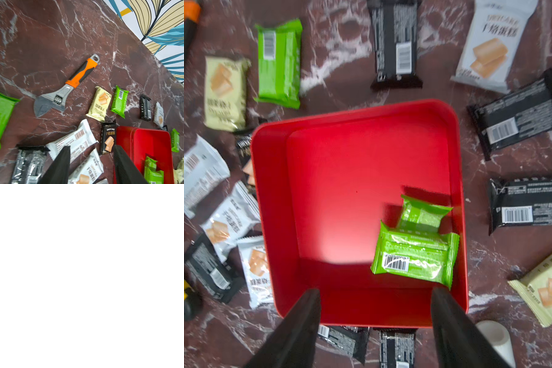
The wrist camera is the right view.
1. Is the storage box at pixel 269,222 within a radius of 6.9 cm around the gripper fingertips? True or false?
False
